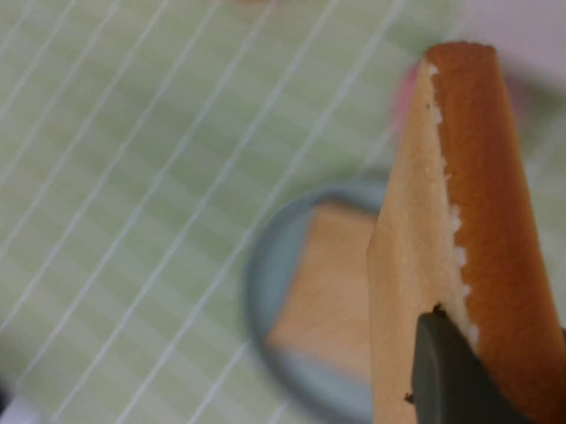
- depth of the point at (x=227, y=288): 0.43 meters
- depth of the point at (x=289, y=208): 0.42 meters
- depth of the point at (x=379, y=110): 0.42 meters
